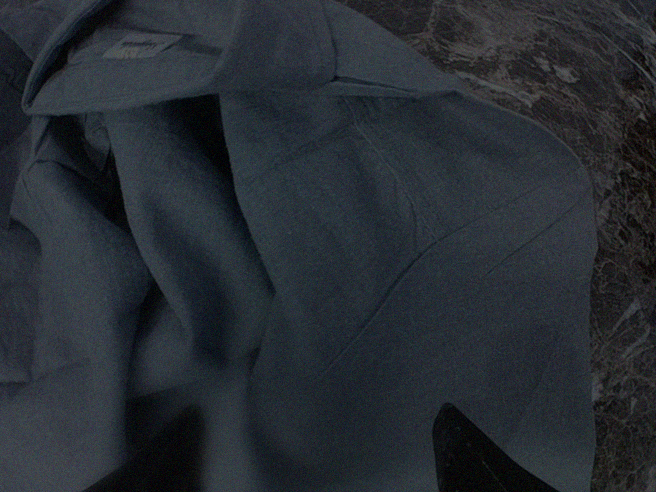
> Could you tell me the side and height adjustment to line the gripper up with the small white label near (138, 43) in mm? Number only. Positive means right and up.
[-82, 116]
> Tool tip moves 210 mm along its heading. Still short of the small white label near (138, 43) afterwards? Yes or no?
no
